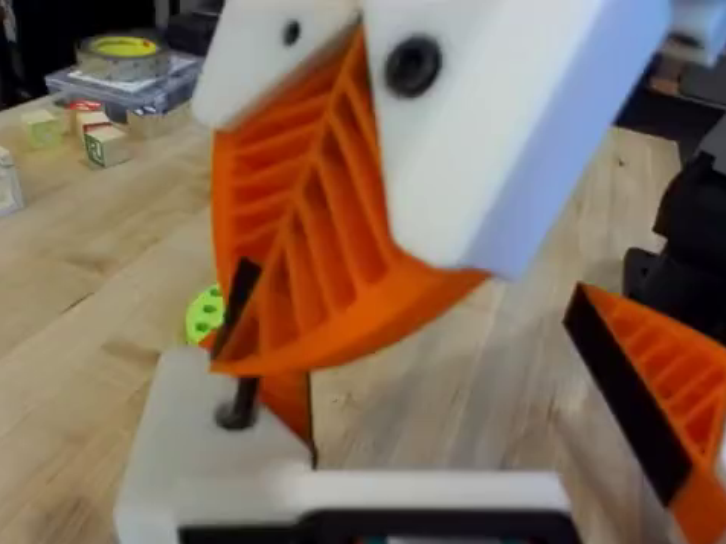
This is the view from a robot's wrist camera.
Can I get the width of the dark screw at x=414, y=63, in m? 0.011 m
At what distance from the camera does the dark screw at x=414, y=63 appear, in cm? 10.5 cm
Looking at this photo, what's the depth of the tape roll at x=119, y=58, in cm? 66.3 cm
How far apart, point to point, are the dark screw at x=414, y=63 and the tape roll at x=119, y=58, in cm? 64.9 cm
